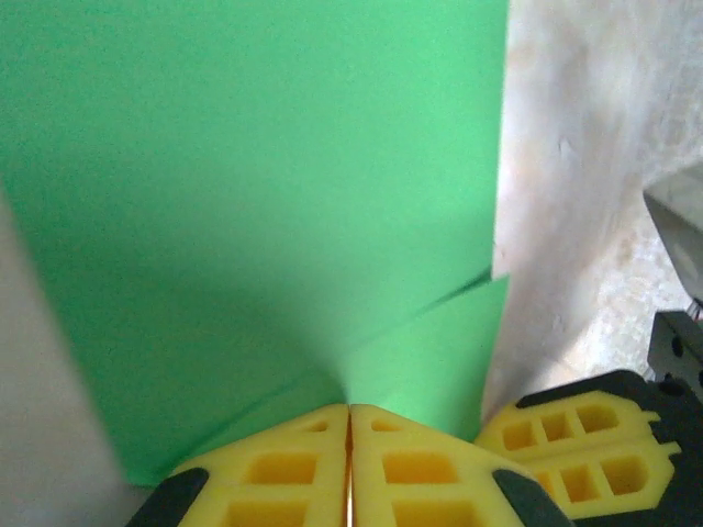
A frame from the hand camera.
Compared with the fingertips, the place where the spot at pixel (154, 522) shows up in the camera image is lower.
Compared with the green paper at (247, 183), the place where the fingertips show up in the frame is lower.
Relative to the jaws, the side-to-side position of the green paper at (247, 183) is 1.5 cm left.
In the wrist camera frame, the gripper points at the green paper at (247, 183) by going up.
